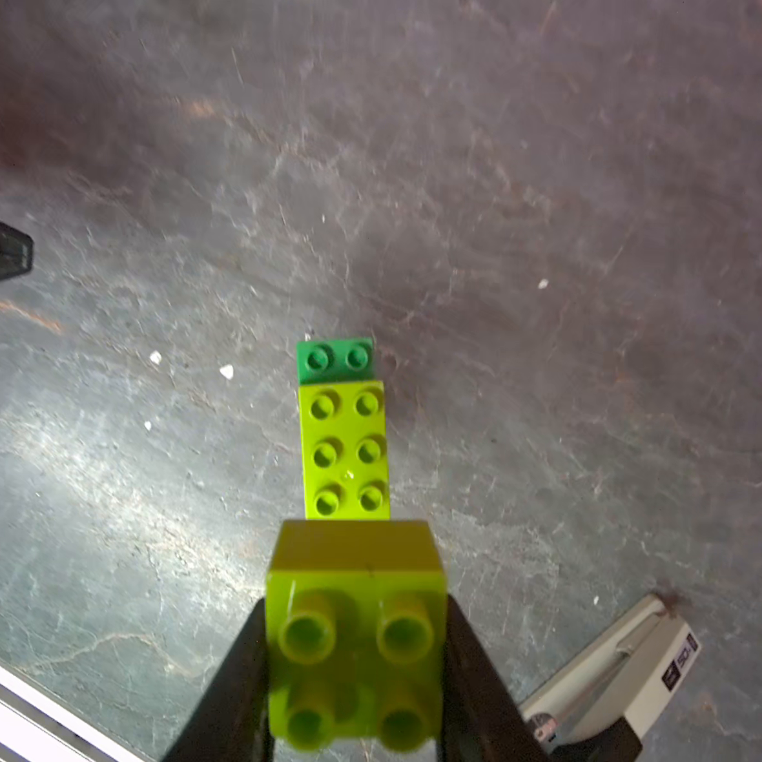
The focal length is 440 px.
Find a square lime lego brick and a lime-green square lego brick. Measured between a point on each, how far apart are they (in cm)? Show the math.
Square lime lego brick: pixel (357, 576), depth ≈ 8.3 cm
Lime-green square lego brick: pixel (344, 407), depth ≈ 15.8 cm
Gap across the image ≈ 2.6 cm
Depth gap = 15.8 - 8.3 = 7.5 cm
Total distance = √(gap across the image² + depth gap²) = √(2.6² + 7.5²) = 7.9 cm
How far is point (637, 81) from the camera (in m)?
0.336
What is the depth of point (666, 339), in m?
0.344
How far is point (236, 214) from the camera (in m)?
0.302
